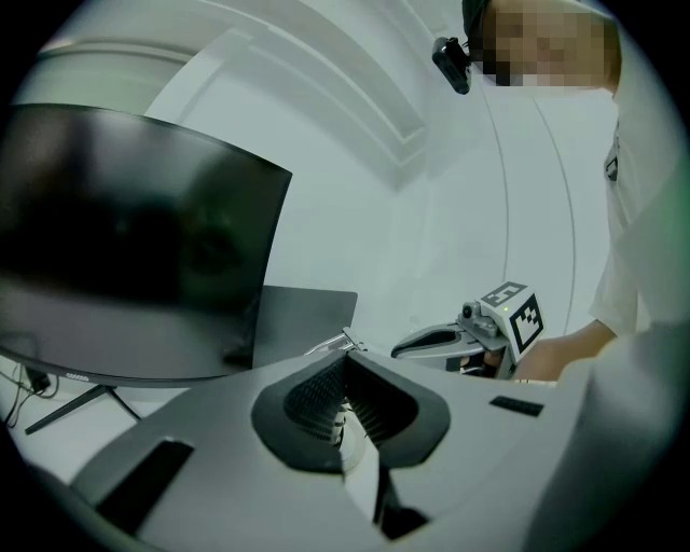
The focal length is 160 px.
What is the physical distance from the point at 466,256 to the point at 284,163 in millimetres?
760

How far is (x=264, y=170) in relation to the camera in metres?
0.191

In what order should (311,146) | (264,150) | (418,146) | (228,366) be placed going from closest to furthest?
(228,366)
(264,150)
(311,146)
(418,146)

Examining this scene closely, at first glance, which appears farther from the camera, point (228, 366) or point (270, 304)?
point (270, 304)

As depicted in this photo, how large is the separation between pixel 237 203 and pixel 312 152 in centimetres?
39.8

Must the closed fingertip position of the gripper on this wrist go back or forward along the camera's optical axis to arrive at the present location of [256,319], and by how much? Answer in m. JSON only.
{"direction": "forward", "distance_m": 0.130}

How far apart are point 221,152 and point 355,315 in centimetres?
68.9

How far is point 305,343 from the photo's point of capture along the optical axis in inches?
18.99

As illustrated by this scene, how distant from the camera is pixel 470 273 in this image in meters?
0.584

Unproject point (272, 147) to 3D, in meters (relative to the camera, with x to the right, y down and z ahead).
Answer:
(-0.203, -0.355, 0.362)

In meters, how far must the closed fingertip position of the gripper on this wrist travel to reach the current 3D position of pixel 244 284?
0.191

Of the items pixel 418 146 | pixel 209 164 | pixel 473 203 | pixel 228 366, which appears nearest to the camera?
pixel 209 164

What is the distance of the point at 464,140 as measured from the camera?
0.597 meters

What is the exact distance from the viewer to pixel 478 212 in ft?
1.885

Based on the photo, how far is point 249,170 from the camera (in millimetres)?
177

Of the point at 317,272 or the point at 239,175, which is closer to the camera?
the point at 239,175

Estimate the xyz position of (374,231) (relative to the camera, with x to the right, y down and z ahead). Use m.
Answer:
(0.133, -0.196, 0.714)

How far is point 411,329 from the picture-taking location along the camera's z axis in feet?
2.343

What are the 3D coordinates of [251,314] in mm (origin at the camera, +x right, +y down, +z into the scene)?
(-147, 63, 232)

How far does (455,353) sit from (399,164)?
0.955 meters

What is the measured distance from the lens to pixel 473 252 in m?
0.582

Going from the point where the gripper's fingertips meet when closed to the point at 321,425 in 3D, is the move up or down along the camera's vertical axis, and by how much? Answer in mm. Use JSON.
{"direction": "down", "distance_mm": 29}

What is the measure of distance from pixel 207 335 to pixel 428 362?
0.967 feet

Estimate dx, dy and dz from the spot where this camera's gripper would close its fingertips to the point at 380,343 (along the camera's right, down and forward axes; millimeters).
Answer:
(171, 302, 681)

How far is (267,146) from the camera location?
0.353 meters

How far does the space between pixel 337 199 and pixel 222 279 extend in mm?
470

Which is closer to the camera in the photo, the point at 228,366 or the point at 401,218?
the point at 228,366
